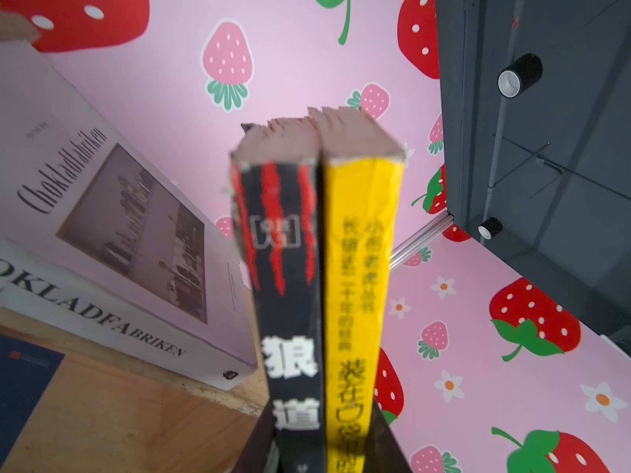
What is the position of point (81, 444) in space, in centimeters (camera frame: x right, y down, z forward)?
(-27.7, 23.0, 31.0)

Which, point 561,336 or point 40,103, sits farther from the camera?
point 561,336

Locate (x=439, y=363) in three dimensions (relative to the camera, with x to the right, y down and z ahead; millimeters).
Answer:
(303, 290, 622)

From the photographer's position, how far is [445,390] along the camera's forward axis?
58.8cm

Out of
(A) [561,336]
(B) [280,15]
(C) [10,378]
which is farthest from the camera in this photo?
(A) [561,336]

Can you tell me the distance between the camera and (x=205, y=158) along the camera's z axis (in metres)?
0.43

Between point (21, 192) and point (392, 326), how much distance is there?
2.395 ft

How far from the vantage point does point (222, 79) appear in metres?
0.38

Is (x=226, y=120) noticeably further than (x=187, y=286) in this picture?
Yes

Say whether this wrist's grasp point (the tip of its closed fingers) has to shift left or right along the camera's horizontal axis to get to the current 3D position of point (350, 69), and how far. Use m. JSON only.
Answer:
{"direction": "right", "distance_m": 0.056}

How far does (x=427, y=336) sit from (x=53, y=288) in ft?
2.33

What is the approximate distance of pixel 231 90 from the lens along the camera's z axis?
0.39m

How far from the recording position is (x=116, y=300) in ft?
0.52

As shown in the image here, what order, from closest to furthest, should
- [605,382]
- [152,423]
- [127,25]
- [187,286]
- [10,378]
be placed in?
[187,286], [10,378], [127,25], [152,423], [605,382]

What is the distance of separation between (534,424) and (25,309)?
755mm

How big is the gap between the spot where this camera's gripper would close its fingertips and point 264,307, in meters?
0.06

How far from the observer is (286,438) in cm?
6.1

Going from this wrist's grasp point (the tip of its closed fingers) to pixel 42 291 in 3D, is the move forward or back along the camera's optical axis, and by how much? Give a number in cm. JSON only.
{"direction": "forward", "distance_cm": 4.9}

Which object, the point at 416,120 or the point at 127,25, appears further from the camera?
the point at 416,120

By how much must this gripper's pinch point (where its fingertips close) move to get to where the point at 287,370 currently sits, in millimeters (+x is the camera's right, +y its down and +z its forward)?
(-8, -29, -38)

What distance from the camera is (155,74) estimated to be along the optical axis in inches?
13.68

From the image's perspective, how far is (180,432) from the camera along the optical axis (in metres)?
0.38

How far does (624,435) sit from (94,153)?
0.85 meters

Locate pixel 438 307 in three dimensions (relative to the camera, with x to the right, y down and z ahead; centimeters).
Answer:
(33.1, 17.9, 69.2)

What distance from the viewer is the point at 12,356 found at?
25.5 cm

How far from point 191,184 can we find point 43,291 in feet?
1.07

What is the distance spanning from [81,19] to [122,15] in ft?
0.13
